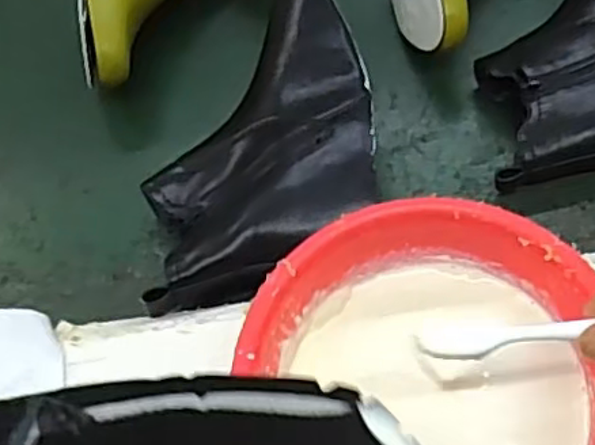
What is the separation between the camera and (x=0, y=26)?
70.6cm

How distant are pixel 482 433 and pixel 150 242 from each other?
0.891 ft

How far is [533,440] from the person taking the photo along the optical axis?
0.39 metres

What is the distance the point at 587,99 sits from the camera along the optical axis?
507 millimetres

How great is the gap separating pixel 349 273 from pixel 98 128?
281 mm

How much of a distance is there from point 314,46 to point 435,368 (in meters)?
0.25

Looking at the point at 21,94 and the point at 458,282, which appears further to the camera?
the point at 21,94

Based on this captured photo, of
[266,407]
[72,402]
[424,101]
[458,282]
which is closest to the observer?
[72,402]

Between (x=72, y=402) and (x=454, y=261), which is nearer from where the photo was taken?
(x=72, y=402)

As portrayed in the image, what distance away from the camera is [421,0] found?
0.55 m

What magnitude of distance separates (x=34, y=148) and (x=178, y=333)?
23.3 cm

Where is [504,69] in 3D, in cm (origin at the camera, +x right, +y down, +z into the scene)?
(14.5, -10.7, 53.6)

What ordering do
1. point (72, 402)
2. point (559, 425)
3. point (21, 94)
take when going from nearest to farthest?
point (72, 402) < point (559, 425) < point (21, 94)

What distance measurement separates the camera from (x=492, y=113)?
57.0 cm

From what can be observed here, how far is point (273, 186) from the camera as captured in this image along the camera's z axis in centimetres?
50.4

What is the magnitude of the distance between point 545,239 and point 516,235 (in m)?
0.01

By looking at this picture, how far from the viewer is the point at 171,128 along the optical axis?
617mm

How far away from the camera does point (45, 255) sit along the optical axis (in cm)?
56.5

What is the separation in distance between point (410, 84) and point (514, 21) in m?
0.11

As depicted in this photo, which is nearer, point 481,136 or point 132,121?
point 481,136

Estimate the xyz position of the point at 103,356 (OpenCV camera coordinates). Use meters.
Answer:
(-0.111, 0.078, 0.471)

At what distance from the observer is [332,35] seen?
54.9 cm

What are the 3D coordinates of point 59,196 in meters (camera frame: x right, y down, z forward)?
(-0.170, -0.019, 0.588)
